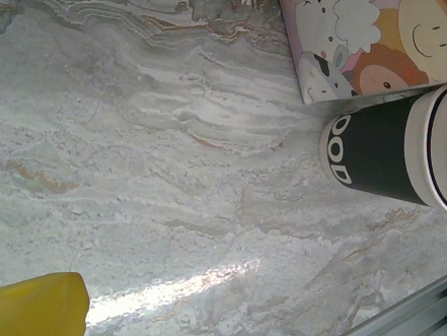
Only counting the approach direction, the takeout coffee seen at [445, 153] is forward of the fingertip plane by 0.131 m.
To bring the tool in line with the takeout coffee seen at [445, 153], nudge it right.
